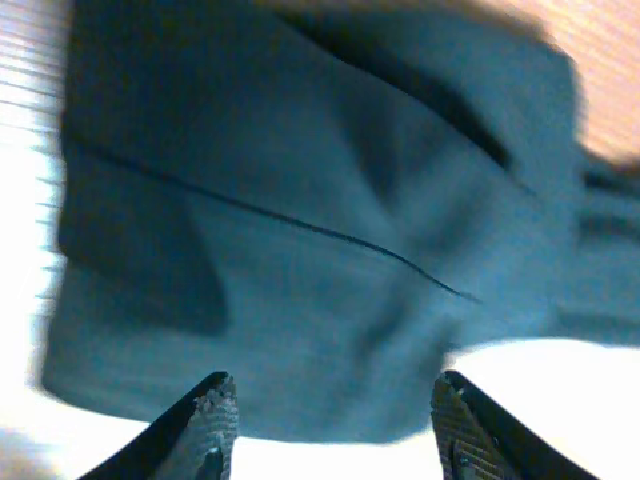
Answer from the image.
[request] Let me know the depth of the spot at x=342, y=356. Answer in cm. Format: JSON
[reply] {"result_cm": 14.7}
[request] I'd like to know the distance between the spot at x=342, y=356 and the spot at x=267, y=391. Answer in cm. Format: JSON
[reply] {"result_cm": 2.8}
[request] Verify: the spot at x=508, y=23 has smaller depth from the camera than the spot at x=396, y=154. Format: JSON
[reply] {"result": false}
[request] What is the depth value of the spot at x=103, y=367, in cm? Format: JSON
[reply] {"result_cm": 13.7}
